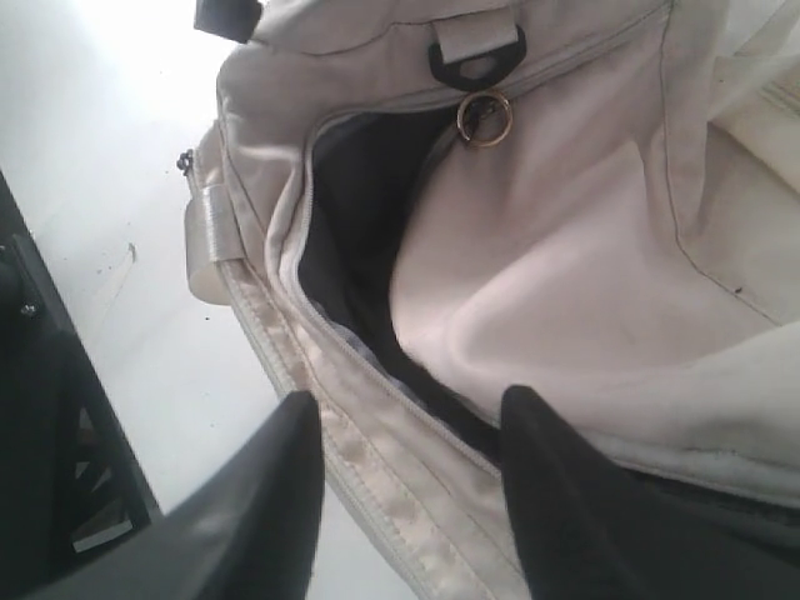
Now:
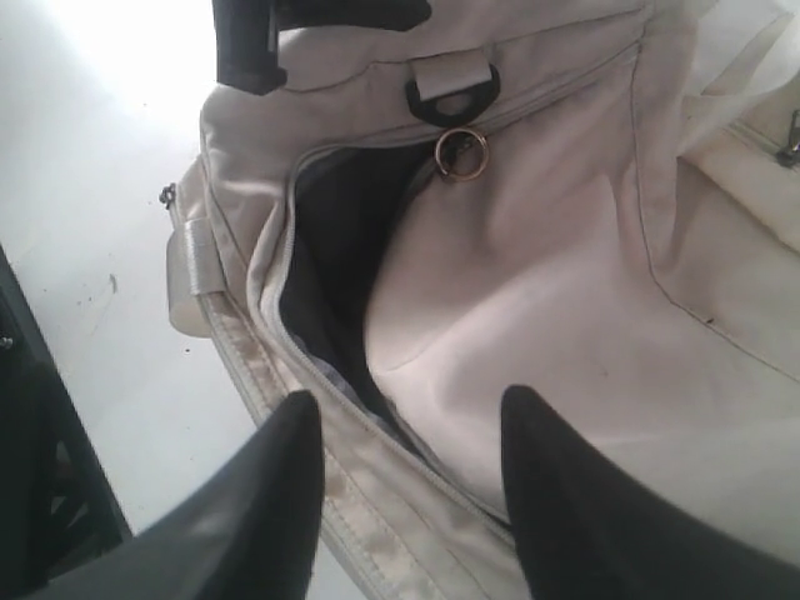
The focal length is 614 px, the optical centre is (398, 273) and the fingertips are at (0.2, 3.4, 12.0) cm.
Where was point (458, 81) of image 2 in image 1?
[483, 43]
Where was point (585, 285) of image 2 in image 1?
[609, 253]
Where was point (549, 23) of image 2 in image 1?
out of view
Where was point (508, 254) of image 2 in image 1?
[532, 221]
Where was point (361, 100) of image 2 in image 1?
[382, 63]
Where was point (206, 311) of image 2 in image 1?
[225, 279]
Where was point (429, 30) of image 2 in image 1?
out of view
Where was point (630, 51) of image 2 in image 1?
[662, 11]
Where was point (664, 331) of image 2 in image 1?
[689, 300]
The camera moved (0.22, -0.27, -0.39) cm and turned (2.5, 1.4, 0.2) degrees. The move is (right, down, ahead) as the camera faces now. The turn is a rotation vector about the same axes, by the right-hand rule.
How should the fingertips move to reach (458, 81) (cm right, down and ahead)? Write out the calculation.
In image 1: (483, 43)
Lens distortion: small
With the camera's turn undone = (483, 43) rotated by (-2.5, -1.4, -0.2) degrees = (466, 73)
Disparity in x = 466 - 458 = 8 px, too small to triangulate
Depth ≈ 27.7 cm
Right of the camera = (x - centre x) · depth / focal length = (458 - 398) · 27.7 / 614 = 2.7 cm
Down from the camera = (y - centre y) · depth / focal length = (81 - 273) · 27.7 / 614 = -8.7 cm
Offset = (right, down, depth) - fingertips = (2.7, -8.7, 27.7) - (0.2, 3.4, 12.0) = (2.5, -12.1, 15.7) cm
If I closed now, would that point be between the fingertips? no
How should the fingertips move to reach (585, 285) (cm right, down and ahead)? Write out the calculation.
In image 1: (609, 253)
Lens distortion: small
With the camera's turn undone = (609, 253) rotated by (-2.5, -1.4, -0.2) degrees = (592, 279)
Disparity in x = 592 - 585 = 7 px, too small to triangulate
Depth ≈ 30.0 cm
Right of the camera = (x - centre x) · depth / focal length = (585 - 398) · 30.0 / 614 = 9.1 cm
Down from the camera = (y - centre y) · depth / focal length = (285 - 273) · 30.0 / 614 = 0.6 cm
Offset = (right, down, depth) - fingertips = (9.1, 0.6, 30.0) - (0.2, 3.4, 12.0) = (8.9, -2.8, 18.0) cm
If I closed now, would that point be between the fingertips? no
